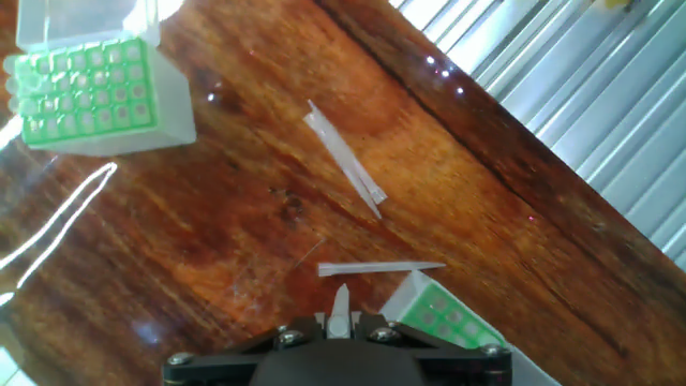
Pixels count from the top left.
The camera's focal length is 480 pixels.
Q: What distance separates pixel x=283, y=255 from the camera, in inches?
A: 22.6 inches
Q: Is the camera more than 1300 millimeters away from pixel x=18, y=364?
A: No
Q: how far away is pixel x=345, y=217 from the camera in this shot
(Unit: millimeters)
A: 576 millimeters
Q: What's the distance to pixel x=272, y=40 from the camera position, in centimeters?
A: 58.5 centimeters
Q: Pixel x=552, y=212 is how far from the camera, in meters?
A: 0.574 meters
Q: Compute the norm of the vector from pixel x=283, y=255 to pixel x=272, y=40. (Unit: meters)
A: 0.259 meters
